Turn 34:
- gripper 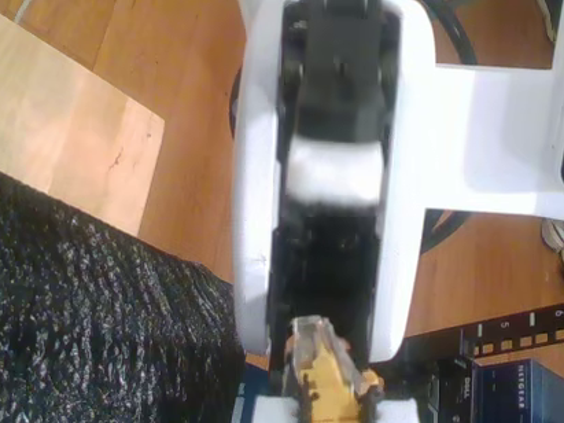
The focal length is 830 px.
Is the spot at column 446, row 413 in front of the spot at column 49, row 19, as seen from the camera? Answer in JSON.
{"value": true}
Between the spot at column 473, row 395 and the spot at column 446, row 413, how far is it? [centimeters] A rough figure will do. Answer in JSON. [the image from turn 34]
{"value_cm": 2}
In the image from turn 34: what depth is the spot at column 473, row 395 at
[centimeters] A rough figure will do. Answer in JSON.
{"value_cm": 58}
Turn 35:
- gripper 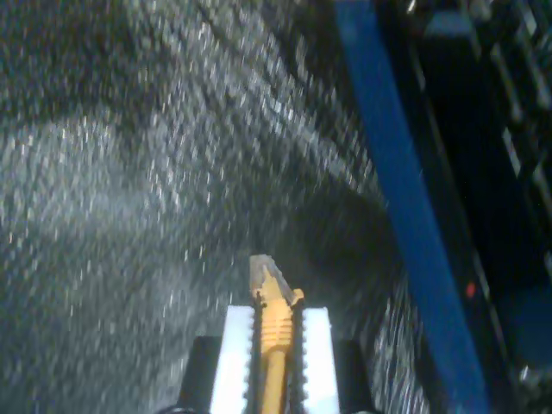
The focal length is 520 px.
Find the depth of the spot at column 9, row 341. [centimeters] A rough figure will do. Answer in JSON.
{"value_cm": 37}
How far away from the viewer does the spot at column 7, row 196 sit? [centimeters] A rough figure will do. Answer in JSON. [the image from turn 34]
{"value_cm": 57}
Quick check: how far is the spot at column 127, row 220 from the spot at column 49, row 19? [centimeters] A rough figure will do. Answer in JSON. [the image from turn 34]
{"value_cm": 97}
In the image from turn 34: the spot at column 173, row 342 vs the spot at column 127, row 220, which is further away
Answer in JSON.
{"value": "spot at column 127, row 220"}
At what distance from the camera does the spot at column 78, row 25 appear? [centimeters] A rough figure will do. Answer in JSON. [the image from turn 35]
{"value_cm": 43}
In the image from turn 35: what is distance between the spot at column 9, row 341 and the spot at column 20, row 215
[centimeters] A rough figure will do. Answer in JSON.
{"value_cm": 9}
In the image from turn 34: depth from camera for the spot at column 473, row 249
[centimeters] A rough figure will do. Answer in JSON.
{"value_cm": 239}
